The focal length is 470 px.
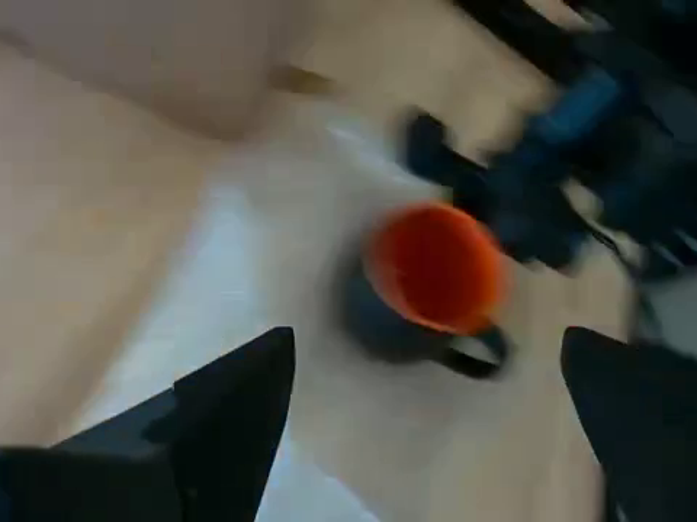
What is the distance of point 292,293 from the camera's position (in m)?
0.360

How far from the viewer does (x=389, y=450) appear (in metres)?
0.339

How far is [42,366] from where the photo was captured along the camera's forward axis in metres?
0.289

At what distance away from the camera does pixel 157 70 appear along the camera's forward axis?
33.9 cm

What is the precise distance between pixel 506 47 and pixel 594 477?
504mm

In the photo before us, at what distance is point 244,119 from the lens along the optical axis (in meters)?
0.388

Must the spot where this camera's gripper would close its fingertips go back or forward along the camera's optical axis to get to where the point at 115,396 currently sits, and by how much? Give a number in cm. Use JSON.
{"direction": "forward", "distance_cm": 18.7}

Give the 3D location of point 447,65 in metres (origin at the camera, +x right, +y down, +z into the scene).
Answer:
(0.114, -0.224, 0.531)

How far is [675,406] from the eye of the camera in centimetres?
6.6

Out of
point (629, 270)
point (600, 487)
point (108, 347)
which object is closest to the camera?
point (108, 347)

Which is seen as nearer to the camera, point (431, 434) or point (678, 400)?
point (678, 400)

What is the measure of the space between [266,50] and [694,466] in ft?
1.062

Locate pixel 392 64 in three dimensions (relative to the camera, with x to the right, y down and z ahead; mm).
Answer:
(48, -209, 499)

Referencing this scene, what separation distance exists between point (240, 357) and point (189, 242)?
0.913 feet

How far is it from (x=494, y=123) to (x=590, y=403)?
482 millimetres

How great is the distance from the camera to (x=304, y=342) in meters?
0.348

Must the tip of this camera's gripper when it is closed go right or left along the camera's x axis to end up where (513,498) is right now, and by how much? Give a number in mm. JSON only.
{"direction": "right", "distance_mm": 111}

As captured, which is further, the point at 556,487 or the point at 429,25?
the point at 429,25

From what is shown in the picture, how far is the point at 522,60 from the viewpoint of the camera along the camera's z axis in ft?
1.930

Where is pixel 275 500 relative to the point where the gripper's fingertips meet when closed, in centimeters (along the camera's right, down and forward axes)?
(-6.5, 13.3, 19.3)

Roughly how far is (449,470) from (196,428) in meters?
0.329

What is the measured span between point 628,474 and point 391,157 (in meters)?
0.393

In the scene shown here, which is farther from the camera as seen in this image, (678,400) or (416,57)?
(416,57)

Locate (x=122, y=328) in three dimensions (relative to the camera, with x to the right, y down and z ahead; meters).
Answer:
(-0.143, 0.043, 0.311)

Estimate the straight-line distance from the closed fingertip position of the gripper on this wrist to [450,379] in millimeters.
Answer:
288

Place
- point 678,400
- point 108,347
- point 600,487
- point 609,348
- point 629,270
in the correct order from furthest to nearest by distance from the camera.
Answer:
1. point 629,270
2. point 600,487
3. point 108,347
4. point 609,348
5. point 678,400

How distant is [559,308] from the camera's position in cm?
45.0
